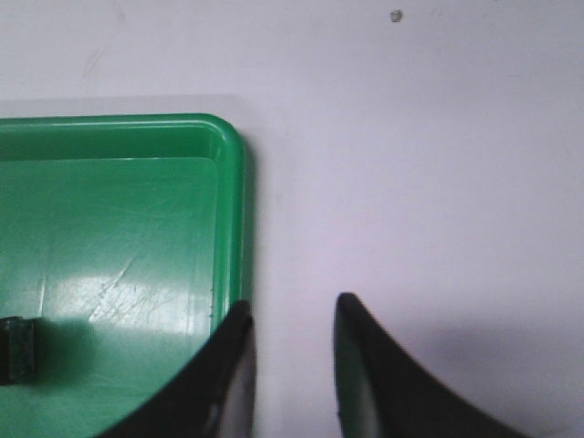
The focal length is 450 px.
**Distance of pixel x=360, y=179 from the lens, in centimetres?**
29.6 centimetres

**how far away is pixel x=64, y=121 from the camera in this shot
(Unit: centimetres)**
28.9 centimetres

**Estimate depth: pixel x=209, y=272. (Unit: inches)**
11.2 inches

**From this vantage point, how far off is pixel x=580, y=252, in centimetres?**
27.7 centimetres

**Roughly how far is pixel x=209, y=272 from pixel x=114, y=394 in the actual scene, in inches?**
3.5 inches

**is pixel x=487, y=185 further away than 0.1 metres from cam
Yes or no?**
Yes

